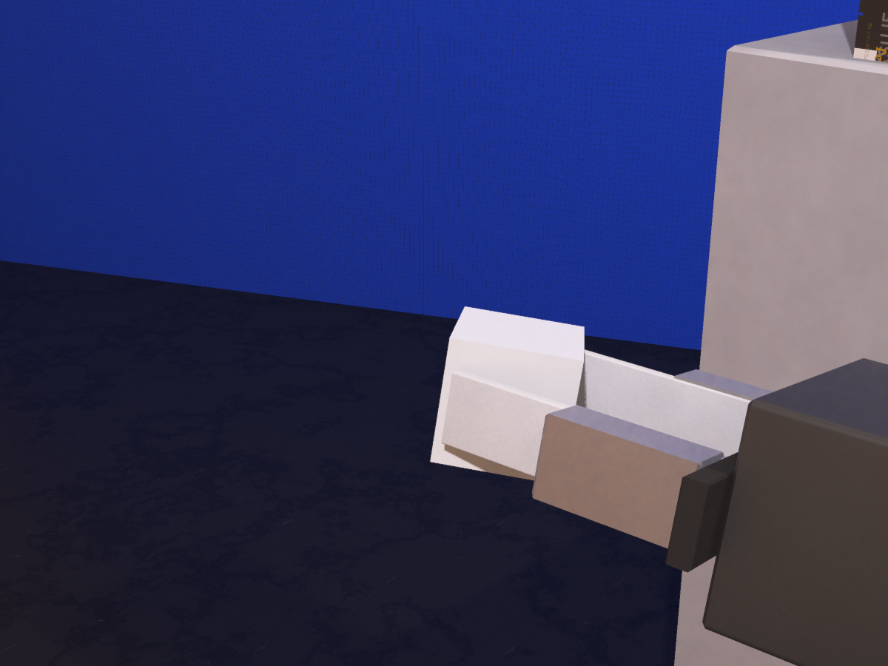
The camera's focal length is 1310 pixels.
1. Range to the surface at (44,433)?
2.58 m
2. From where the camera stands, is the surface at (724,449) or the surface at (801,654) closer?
the surface at (801,654)
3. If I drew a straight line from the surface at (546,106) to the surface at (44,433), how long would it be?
1.27 m
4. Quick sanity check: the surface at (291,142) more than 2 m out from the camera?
yes
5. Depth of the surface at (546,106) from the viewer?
2.91 m
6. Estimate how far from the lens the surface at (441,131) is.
3.01 m
